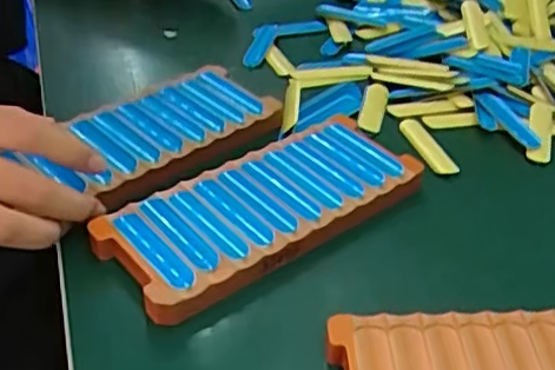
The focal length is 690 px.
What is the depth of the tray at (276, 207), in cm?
37.8
